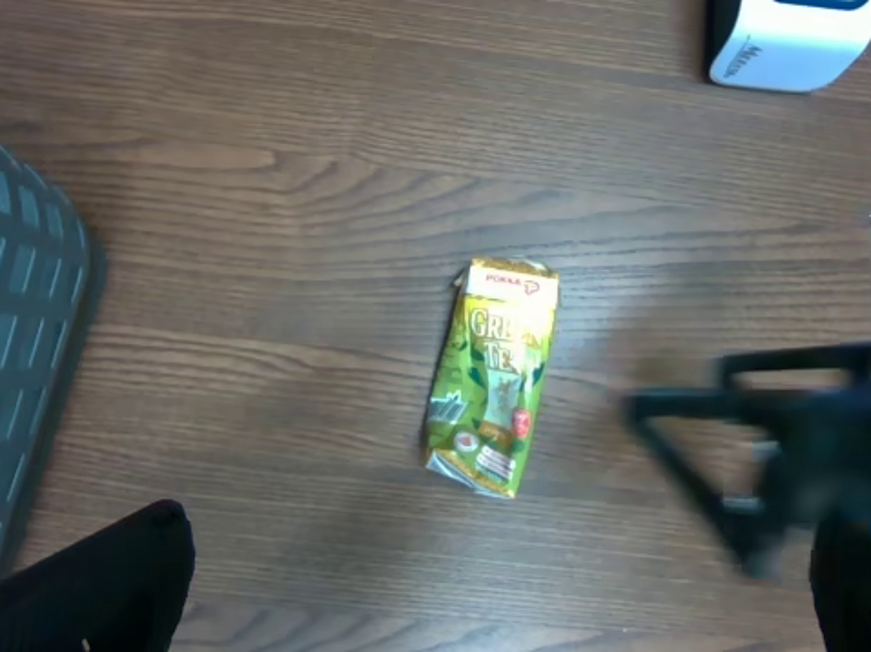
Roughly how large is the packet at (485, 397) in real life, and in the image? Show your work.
Real size ≈ 13.2 cm
Endpoints: (466, 485), (515, 260)
Size in pixels = √((515 - 466)² + (485 - 260)²) = 230 px
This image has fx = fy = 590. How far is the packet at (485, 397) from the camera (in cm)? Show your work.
Depth = focal length · real size / size in pixels = 590 · 13.2 / 230 = 33.9 cm
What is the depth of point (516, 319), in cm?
33.7
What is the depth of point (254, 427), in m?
0.367
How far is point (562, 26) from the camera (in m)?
0.408
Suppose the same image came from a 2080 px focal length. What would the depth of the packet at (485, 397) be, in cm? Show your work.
Depth = focal length · real size / size in pixels = 2080 · 13.2 / 230 = 119.4 cm
